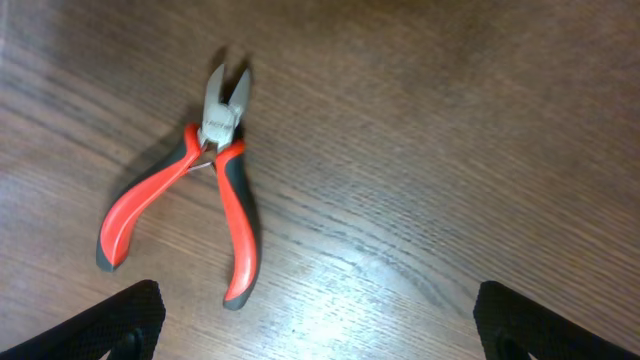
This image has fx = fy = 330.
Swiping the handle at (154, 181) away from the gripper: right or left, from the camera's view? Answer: left
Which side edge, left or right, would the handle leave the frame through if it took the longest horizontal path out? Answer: right
